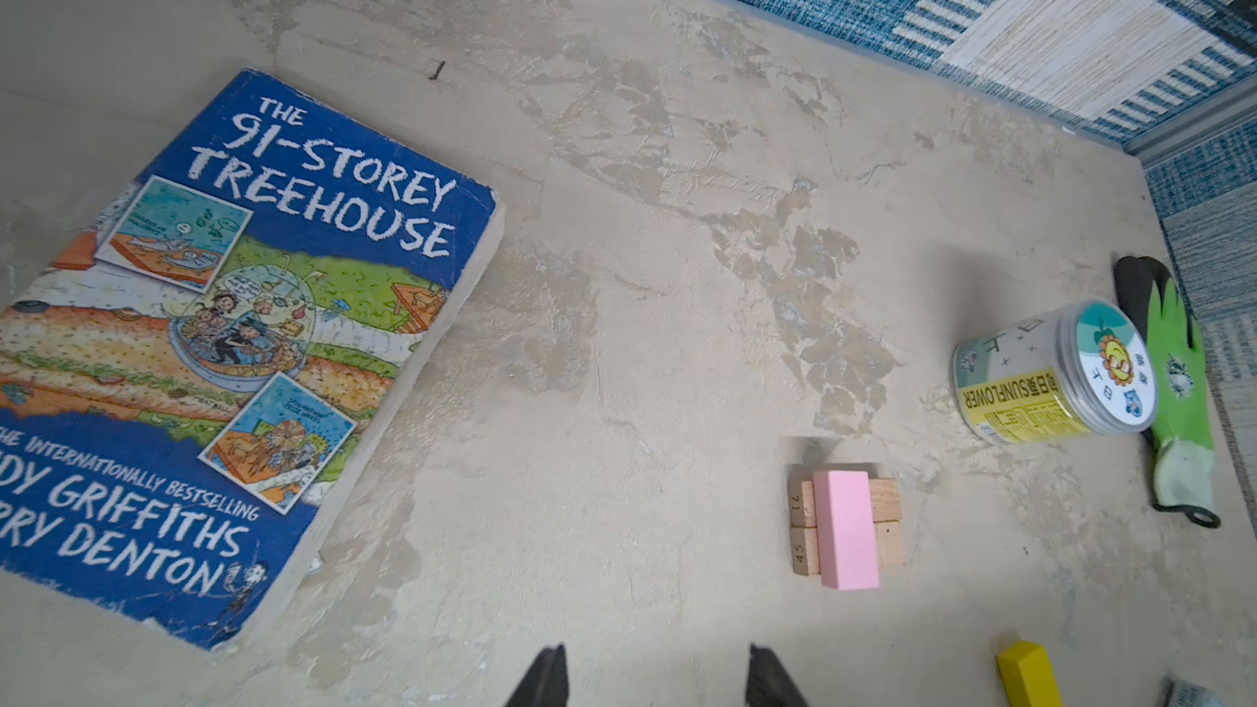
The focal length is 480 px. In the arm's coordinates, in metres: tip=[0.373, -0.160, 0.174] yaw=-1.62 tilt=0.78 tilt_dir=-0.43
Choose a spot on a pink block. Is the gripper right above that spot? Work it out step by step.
Pink block: at (844, 530)
Going straight down, the gripper lands at: (539, 545)
Offset right in the picture ≈ 0.166 m
Offset up in the picture ≈ 0.003 m
Picture right, in the arm's axes = (cos(yaw), sin(yaw)) = (cos(-1.62), sin(-1.62)) = (-0.049, -0.999)
Picture up, in the arm's axes = (-sin(yaw), cos(yaw)) = (0.999, -0.049)
Move = offset right × picture right + offset up × picture up = 0.166 × (-0.049, -0.999) + 0.003 × (0.999, -0.049) = (-0.005, -0.166) m
Goal = tip + move = (0.373, -0.160) + (-0.005, -0.166) = (0.368, -0.326) m
Length of the move = √((-0.005)² + (-0.166)²) = 0.166 m
Lined up (within 0.02 m)? 0.166 ≥ 0.02, so no
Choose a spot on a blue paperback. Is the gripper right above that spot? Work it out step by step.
Blue paperback: at (219, 358)
Going straight down, the gripper lands at: (539, 545)
Offset right in the picture ≈ -0.131 m
Offset up in the picture ≈ 0.073 m
Picture right, in the arm's axes = (cos(yaw), sin(yaw)) = (cos(-1.62), sin(-1.62)) = (-0.049, -0.999)
Picture up, in the arm's axes = (-sin(yaw), cos(yaw)) = (0.999, -0.049)
Move = offset right × picture right + offset up × picture up = -0.131 × (-0.049, -0.999) + 0.073 × (0.999, -0.049) = (0.079, 0.127) m
Goal = tip + move = (0.373, -0.160) + (0.079, 0.127) = (0.452, -0.033) m
Length of the move = √(0.079² + 0.127²) = 0.150 m
Lined up (within 0.02 m)? 0.150 ≥ 0.02, so no
